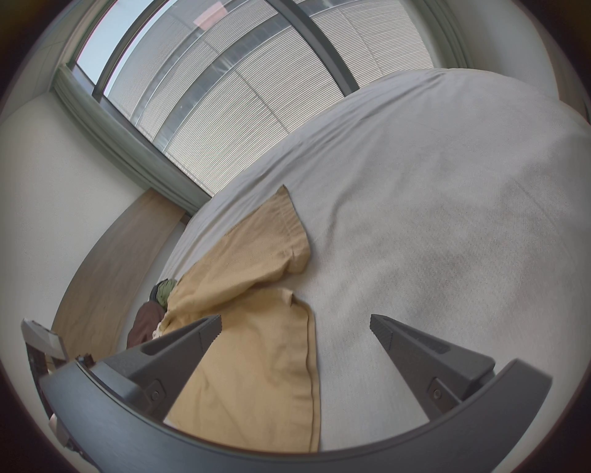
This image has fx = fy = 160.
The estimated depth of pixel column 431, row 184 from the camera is 133 mm.
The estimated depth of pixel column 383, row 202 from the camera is 162 mm.
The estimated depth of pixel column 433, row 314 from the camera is 80 mm.
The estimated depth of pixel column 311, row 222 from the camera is 222 mm.
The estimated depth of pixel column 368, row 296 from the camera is 118 mm.
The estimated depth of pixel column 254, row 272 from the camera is 195 mm.
